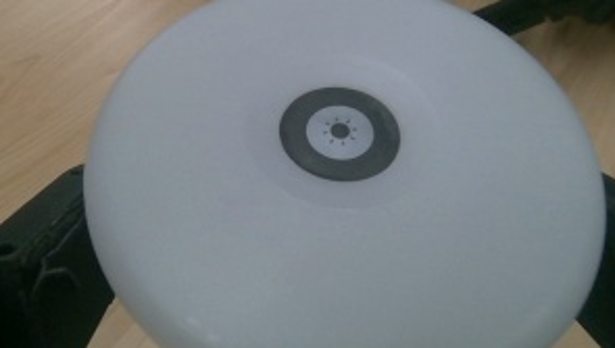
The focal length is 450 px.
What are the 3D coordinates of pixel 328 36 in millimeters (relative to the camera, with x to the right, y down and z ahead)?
(3, -24, 78)

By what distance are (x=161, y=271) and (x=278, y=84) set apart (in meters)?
0.034

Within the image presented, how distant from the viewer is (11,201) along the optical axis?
0.220m

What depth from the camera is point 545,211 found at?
2.56 inches

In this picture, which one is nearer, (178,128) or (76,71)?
(178,128)

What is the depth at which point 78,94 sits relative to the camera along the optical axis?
26.1 cm

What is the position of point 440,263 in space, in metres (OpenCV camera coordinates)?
(0.017, 0.011, 0.059)

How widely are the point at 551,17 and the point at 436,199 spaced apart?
254mm

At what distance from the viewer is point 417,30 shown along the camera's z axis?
80 mm

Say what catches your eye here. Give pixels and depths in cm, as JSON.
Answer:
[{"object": "white round lamp", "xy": [336, 182], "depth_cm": 6.4}]

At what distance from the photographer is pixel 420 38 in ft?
0.259

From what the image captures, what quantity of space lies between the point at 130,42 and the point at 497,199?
0.918ft

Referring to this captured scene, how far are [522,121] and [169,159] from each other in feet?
0.177

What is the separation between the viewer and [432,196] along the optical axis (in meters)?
0.064

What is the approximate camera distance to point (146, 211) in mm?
61

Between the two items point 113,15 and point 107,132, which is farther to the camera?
point 113,15

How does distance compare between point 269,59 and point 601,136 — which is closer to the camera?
point 269,59

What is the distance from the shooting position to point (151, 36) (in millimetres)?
292
